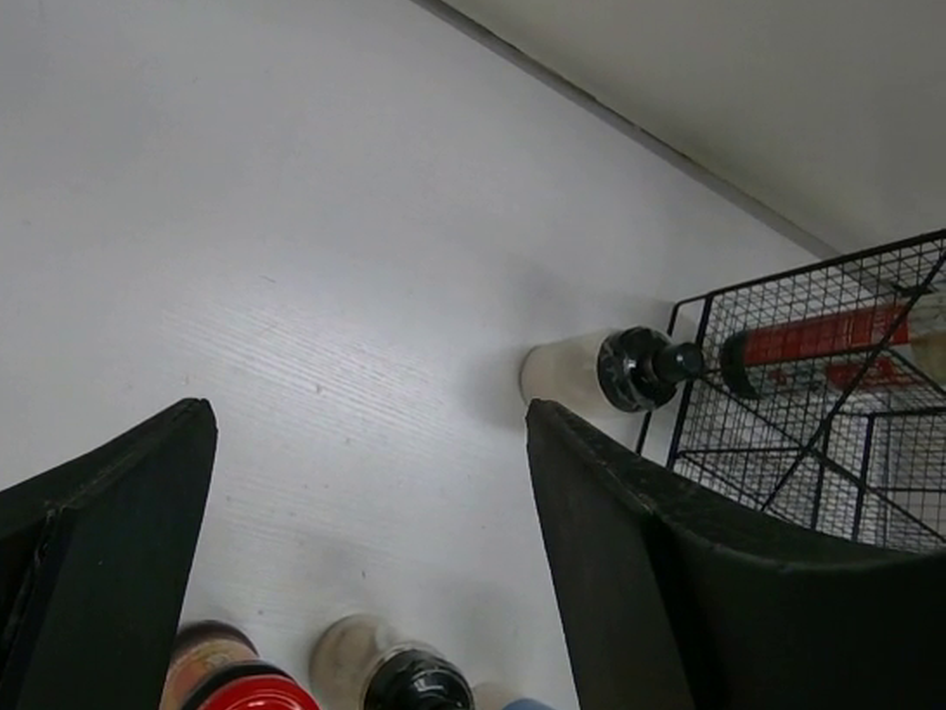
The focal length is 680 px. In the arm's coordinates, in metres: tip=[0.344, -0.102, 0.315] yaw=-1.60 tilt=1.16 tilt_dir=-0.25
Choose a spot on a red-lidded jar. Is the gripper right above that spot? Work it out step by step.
Red-lidded jar: pixel (224, 697)
Spot straight below the gripper: (166, 463)
Gap right in the image ≈ 0.011 m
Gap up in the image ≈ -0.102 m
Image right, in the arm's axes = (cos(yaw), sin(yaw)) = (cos(-1.60), sin(-1.60)) = (-0.029, -1.000)
Image up, in the arm's axes = (-sin(yaw), cos(yaw)) = (1.000, -0.029)
Move = gap right × image right + gap up × image up = 0.011 × (-0.029, -1.000) + (-0.102) × (1.000, -0.029) = (-0.102, -0.008) m
Goal = tip + move = (0.344, -0.102) + (-0.102, -0.008) = (0.242, -0.110) m
Distance to move = √((-0.102)² + (-0.008)²) = 0.102 m
Lined up (within 0.02 m)? 0.102 ≥ 0.02, so no
